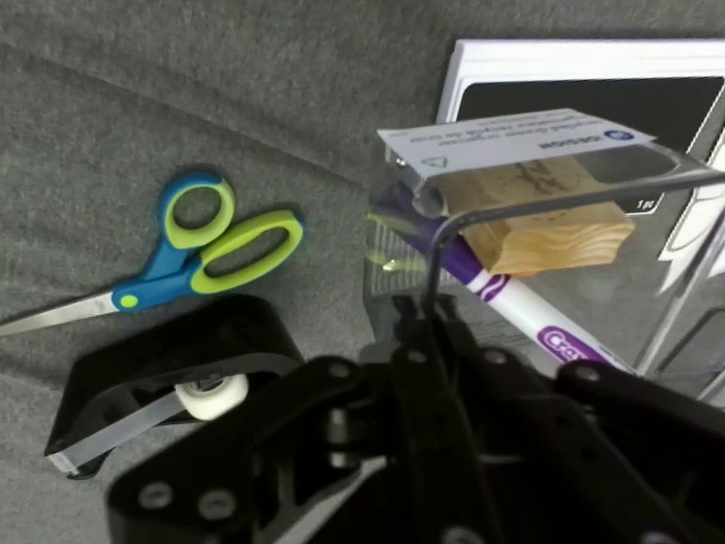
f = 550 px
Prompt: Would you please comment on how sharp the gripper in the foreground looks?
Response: The gripper in the foreground looks dark and somewhat blurry.

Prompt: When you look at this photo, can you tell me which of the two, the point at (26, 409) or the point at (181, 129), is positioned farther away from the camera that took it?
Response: I think the point at (26, 409).

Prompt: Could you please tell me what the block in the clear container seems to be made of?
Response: Light-coloured wood.

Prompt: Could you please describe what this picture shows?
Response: A black gripper is over a grey fabric-like surface with scissors, a tape dispenser, and a clear container holding a marker and a block, with some packaging nearby.

